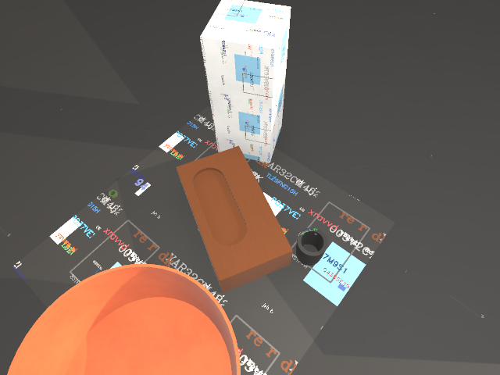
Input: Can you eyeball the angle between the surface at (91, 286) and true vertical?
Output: 4°
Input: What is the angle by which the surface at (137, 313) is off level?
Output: 0°
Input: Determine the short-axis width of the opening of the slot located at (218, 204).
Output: 1.5 inches
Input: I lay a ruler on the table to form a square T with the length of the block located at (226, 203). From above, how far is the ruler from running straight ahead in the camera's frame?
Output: 67°
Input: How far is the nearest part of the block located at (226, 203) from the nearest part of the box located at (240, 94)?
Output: 0.5 inches
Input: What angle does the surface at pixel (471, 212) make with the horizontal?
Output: 0°
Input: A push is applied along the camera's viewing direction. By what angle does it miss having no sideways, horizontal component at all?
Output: 32°
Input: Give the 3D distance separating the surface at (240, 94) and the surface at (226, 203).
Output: 4.9 inches
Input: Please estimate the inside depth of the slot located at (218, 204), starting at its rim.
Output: 0.2 inches
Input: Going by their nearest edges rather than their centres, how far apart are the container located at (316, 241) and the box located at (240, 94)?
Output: 4.8 inches
